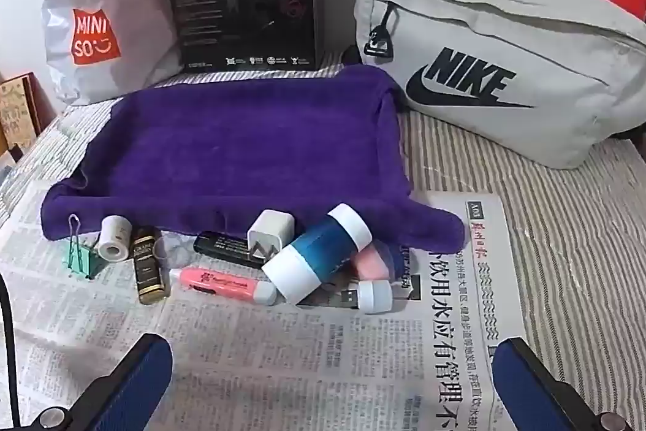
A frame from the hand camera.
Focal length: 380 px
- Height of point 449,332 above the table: 0.0 cm
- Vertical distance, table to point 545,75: 10.2 cm
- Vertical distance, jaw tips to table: 11.9 cm
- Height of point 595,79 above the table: 11.8 cm
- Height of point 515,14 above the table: 14.8 cm
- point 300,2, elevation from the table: 10.8 cm
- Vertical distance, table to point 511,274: 0.0 cm
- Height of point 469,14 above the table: 13.4 cm
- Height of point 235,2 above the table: 11.4 cm
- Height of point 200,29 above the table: 7.7 cm
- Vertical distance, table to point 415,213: 3.6 cm
